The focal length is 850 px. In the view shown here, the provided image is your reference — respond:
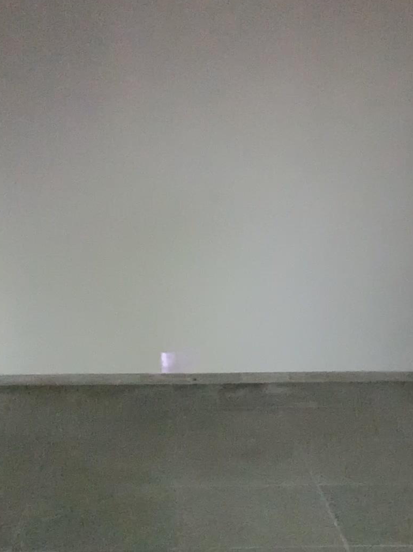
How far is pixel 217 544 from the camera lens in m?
3.40

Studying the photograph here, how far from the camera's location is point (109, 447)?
15.0 feet

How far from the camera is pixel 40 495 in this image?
3.89 m

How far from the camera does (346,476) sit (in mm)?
4168

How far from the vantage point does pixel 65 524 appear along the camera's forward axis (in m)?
3.59
